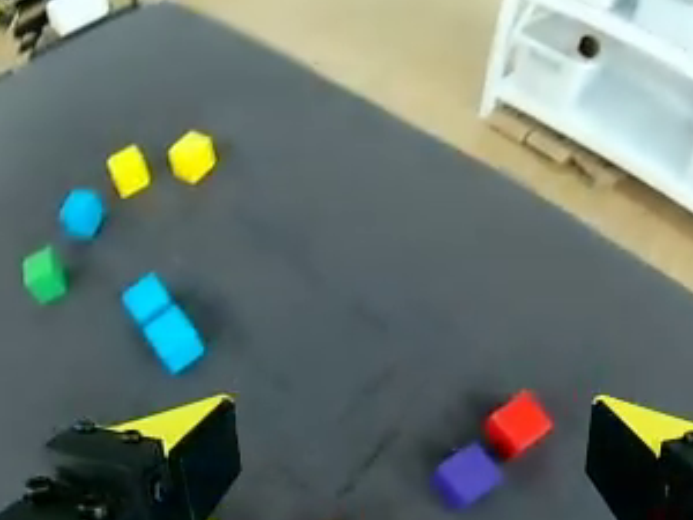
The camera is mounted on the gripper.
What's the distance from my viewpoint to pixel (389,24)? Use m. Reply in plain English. Pixel (389,24) lies at roughly 2.121 m from the camera.
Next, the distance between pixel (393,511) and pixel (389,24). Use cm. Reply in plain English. The actual distance between pixel (393,511) and pixel (389,24) is close to 224.2 cm.
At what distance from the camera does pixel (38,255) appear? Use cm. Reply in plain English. Looking through the camera, pixel (38,255) is about 37.8 cm away.
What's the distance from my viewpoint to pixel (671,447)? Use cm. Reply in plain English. The estimated depth of pixel (671,447) from the camera is 6.8 cm.
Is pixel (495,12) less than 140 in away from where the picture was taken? Yes.
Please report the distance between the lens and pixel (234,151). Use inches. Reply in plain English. The z-distance from the camera to pixel (234,151) is 19.7 in.
